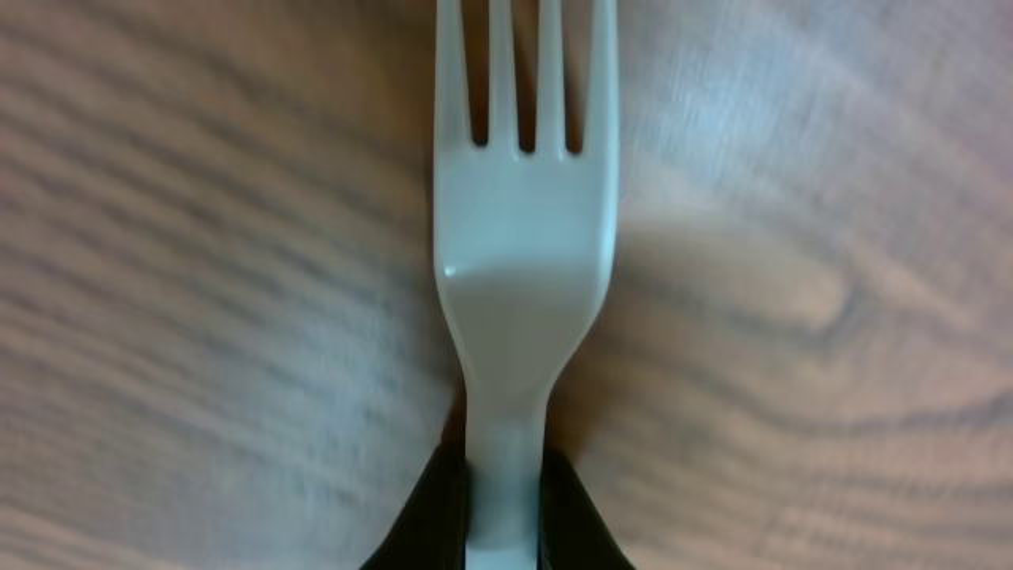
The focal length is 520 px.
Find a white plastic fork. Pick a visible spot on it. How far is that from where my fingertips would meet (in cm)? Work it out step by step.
Where the fingertips would meet: at (503, 468), depth ≈ 9.5 cm
White plastic fork: at (523, 271), depth ≈ 7.7 cm
Forward = object depth − fingertip depth = 7.7 − 9.5 = -1.8 cm
Right of the fingertips ≈ 0.3 cm
Down from the fingertips ≈ -3.6 cm
Straight-line distance = √(forward² + right² + down²) = √((-1.8)² + 0.3² + (-3.6)²) = 4.0 cm
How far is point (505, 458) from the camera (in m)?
0.09
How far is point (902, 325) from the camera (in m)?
0.08
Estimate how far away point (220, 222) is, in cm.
7.7
